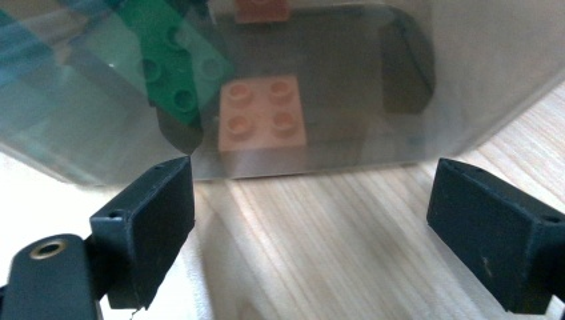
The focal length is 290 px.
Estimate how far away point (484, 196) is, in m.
0.070
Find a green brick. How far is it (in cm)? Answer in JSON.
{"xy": [176, 67], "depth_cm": 7.1}
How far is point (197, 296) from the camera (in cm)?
9.6
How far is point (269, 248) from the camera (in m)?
0.104
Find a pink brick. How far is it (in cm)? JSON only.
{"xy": [263, 114], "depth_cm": 7.6}
